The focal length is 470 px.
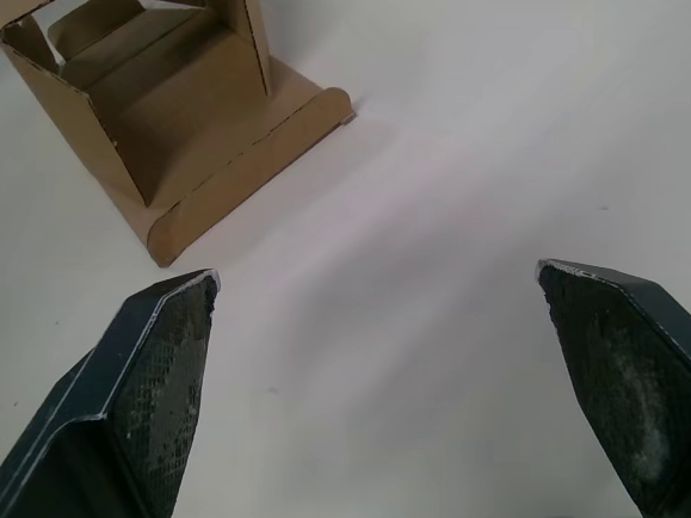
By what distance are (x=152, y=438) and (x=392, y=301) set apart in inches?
3.74

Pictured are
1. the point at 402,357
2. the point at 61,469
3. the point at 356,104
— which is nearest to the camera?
the point at 61,469

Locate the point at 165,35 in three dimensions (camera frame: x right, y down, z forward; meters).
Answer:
(-0.089, -0.111, 0.229)

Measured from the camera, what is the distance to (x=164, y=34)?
0.23 m

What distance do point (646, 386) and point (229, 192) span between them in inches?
5.70

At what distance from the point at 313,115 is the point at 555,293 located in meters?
0.12

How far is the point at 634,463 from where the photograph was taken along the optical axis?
7.1 cm

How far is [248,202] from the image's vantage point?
18.0 cm

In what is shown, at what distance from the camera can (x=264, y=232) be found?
0.17 m

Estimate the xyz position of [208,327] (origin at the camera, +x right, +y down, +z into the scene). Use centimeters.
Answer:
(-2.8, 1.4, 9.6)

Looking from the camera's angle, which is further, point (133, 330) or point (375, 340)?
point (375, 340)

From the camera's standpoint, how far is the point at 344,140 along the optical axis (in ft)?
0.62

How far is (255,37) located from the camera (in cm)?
18.8

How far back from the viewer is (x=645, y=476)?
6.9cm

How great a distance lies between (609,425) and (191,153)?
0.17 meters

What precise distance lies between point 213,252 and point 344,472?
8.9 centimetres

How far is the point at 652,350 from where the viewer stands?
0.07 meters

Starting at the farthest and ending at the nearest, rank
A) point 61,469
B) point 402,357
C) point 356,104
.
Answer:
point 356,104 > point 402,357 > point 61,469

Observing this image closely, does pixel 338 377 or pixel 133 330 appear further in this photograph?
pixel 338 377

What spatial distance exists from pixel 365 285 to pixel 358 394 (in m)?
0.04

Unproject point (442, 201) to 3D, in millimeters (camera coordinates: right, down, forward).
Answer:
(34, -20, 165)

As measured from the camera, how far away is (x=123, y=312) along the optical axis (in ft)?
0.23

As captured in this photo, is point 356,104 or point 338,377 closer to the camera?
point 338,377
